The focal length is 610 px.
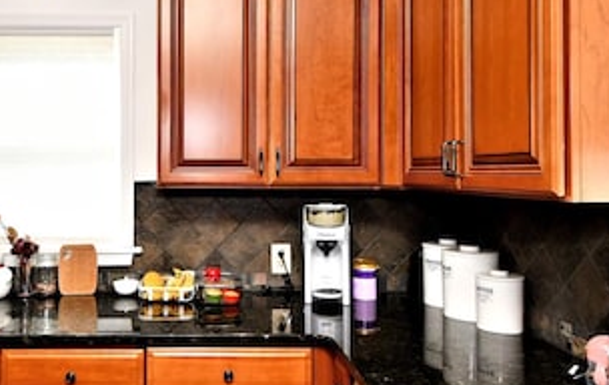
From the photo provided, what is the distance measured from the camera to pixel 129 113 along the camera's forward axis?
2429mm

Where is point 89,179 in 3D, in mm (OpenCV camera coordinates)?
(-899, -54, 2438)

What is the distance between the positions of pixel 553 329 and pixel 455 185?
53 cm

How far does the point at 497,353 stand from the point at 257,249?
104cm

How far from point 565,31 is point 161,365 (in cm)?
140

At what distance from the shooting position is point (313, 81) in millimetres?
2173

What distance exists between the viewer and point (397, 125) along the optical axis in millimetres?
2175

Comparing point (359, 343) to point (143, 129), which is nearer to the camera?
point (359, 343)

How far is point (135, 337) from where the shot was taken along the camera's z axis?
184 centimetres

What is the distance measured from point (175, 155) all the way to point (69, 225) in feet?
2.11

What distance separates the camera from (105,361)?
5.98 feet

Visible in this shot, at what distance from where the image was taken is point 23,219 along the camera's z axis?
2384 mm

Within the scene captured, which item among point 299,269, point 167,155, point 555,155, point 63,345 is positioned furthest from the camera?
point 299,269

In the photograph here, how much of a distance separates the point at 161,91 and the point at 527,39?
47.9 inches

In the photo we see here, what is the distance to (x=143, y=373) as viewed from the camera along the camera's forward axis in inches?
72.5

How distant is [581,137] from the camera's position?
129 centimetres

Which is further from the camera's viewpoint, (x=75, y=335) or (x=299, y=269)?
(x=299, y=269)

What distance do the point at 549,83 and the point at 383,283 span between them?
1418 millimetres

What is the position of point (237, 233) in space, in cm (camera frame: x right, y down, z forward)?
(-29, 17, 250)

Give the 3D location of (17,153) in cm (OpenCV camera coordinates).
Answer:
(-119, -16, 238)

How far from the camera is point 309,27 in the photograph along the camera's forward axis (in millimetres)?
2165

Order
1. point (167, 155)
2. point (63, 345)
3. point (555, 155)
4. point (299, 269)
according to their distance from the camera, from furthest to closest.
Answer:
point (299, 269) → point (167, 155) → point (63, 345) → point (555, 155)
